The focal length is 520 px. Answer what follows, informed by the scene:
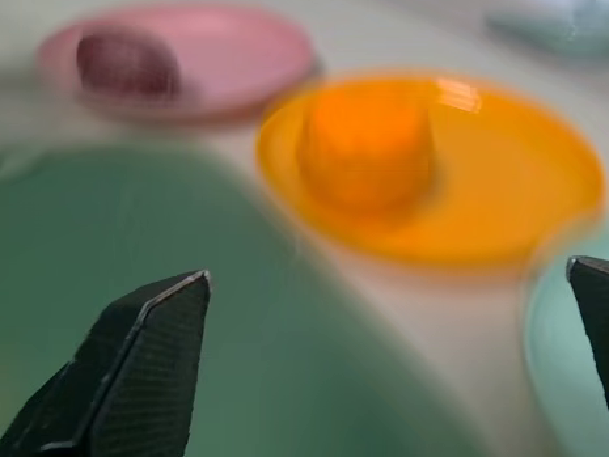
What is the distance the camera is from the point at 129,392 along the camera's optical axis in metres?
0.066

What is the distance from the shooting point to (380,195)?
258 mm

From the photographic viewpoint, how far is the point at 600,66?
0.453m

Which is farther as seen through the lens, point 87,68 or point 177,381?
point 87,68

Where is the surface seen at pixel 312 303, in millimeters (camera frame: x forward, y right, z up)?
(224, 4, -33)

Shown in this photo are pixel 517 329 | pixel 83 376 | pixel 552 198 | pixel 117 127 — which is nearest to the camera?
pixel 83 376

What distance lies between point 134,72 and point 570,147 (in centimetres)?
26.4

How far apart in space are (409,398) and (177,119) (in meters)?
0.233

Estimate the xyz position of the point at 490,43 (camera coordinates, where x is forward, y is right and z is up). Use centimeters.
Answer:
(48.9, 17.7, 17.6)

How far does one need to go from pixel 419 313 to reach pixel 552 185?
12.7 cm

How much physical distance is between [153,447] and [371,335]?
148 millimetres

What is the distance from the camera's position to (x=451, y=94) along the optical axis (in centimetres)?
36.6

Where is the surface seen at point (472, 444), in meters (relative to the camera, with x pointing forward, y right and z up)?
(0.171, 0.058, -0.075)

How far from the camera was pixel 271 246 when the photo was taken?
253 mm

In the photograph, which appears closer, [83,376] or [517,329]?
[83,376]

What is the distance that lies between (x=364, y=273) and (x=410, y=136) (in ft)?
0.230

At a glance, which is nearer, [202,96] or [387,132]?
[387,132]

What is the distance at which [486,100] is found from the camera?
35.6 centimetres

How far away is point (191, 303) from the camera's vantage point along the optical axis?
9.1 cm

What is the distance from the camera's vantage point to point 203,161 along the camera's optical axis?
0.313 m

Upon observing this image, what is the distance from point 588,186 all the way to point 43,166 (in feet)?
1.002

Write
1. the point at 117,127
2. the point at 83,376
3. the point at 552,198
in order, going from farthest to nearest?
the point at 117,127 → the point at 552,198 → the point at 83,376

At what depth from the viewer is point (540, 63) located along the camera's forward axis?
45.3 centimetres
